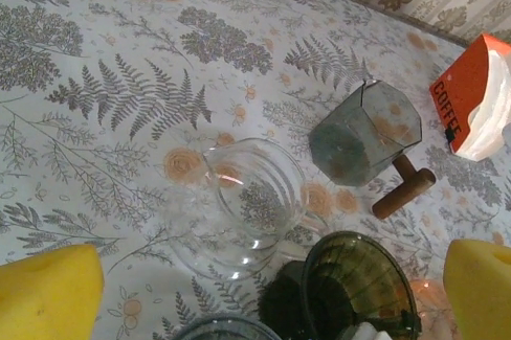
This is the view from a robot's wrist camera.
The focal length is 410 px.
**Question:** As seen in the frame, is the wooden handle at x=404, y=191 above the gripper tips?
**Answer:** Yes.

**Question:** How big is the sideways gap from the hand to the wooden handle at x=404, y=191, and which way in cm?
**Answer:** 14.0 cm right.

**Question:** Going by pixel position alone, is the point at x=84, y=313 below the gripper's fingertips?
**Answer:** Yes.

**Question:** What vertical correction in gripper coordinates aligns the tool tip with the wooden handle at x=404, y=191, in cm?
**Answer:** 18.3 cm down.

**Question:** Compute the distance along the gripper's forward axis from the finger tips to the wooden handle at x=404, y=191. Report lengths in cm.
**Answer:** 26.9 cm.

